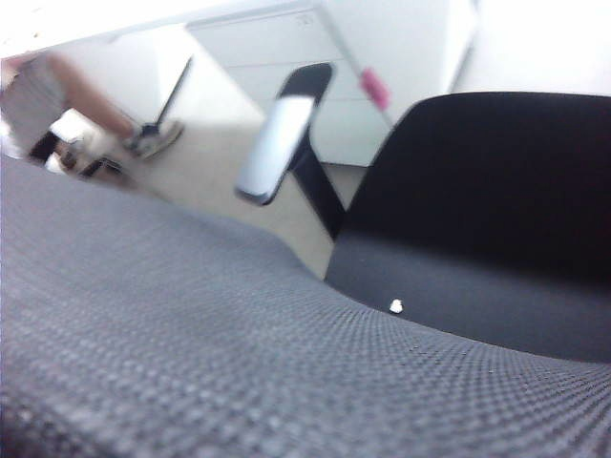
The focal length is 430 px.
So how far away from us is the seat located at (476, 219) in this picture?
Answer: 615 mm
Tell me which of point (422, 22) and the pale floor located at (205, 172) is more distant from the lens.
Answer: The pale floor located at (205, 172)
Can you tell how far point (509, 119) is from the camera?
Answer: 550 mm
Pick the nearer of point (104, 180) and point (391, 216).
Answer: Point (391, 216)
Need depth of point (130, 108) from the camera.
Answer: 2108 mm
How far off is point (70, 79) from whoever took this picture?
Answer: 1743 mm
